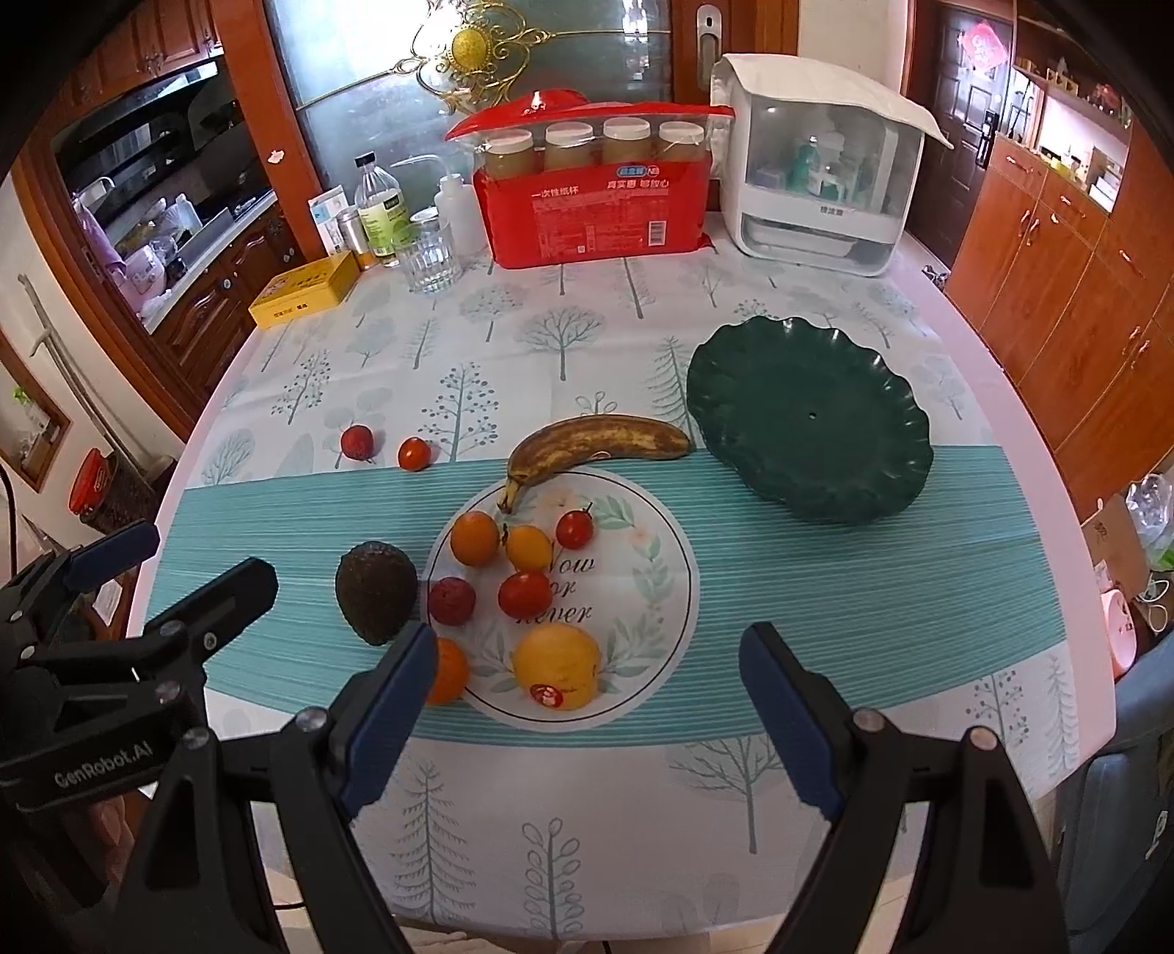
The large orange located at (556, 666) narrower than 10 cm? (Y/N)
Y.
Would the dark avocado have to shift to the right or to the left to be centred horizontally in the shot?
right
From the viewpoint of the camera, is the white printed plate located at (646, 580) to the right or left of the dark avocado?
right
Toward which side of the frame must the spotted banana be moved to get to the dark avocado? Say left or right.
left
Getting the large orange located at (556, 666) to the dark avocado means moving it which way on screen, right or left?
left
